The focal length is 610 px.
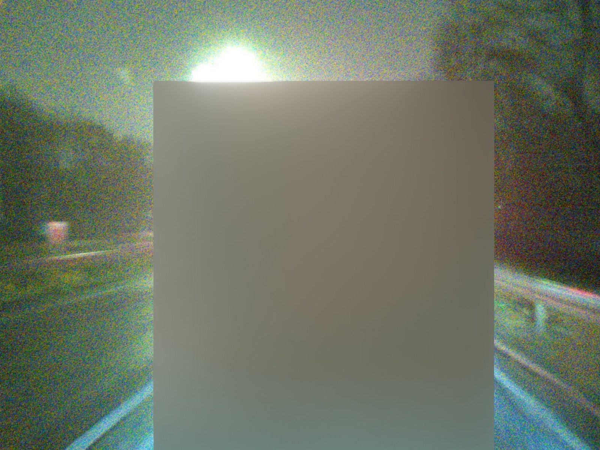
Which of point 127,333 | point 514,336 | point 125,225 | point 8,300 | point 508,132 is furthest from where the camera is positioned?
point 125,225

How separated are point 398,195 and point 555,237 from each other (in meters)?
5.94

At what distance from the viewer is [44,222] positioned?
38387mm

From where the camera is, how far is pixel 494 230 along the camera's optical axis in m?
25.6

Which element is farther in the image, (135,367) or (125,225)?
(125,225)

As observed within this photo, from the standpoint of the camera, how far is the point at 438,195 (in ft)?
69.4

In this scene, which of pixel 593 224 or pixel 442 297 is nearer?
pixel 442 297

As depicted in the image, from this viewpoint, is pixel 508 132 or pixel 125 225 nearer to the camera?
pixel 508 132

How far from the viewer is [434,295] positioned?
1276 centimetres

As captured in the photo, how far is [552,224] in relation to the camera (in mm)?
19721

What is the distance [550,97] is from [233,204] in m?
21.2

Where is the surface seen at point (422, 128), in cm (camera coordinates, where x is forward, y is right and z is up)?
(2116, 431, 323)

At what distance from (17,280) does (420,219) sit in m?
15.1

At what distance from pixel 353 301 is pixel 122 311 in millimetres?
4058

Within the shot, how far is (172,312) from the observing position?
34.7 feet

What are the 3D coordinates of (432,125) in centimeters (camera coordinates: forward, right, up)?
(2305, 511, 365)

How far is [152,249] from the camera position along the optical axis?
2170cm

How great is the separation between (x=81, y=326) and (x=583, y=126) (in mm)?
17973

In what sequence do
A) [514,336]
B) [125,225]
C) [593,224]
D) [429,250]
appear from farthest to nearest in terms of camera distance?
1. [125,225]
2. [429,250]
3. [593,224]
4. [514,336]

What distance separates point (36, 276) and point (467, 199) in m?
14.0

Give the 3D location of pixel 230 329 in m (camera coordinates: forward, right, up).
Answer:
(8.87, -1.01, -1.44)

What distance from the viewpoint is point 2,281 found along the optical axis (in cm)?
1264

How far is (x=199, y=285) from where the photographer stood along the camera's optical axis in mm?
15260
